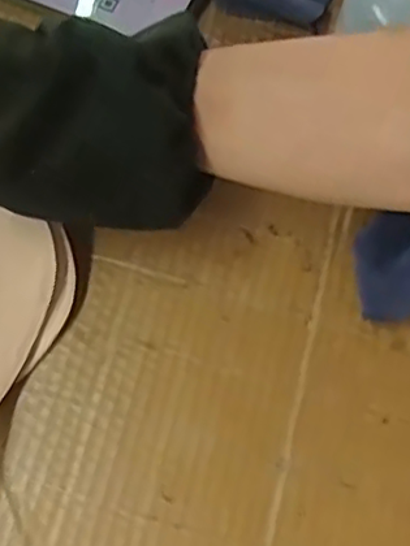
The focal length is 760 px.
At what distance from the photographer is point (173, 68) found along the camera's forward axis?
34.1 cm

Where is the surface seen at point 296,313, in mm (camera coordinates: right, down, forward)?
(49, 22, 419)

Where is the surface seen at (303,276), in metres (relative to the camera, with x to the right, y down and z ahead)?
(0.054, 0.002, 0.426)

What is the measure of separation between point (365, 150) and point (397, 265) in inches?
3.24

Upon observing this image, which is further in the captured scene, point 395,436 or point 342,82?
point 395,436

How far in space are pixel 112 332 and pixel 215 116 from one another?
13.3cm

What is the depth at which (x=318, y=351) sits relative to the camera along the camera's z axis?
41.2cm

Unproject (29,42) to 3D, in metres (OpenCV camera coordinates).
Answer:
(-0.082, -0.108, 0.352)

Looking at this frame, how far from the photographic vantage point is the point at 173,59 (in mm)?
341

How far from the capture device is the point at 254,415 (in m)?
0.40

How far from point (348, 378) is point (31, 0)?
1.016 feet

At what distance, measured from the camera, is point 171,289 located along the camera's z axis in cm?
42.4

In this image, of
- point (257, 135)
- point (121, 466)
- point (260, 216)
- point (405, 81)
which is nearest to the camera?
point (405, 81)

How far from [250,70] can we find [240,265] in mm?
120

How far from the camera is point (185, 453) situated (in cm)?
39.1

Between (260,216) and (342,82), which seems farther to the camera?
(260,216)

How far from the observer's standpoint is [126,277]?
0.43m

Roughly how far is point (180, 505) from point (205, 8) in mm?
307

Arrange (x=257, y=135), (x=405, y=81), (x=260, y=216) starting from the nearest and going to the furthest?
1. (x=405, y=81)
2. (x=257, y=135)
3. (x=260, y=216)

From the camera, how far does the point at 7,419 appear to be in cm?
39.7

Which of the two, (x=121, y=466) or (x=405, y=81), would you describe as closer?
(x=405, y=81)

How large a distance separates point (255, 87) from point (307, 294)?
0.419 feet

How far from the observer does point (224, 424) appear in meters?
0.40
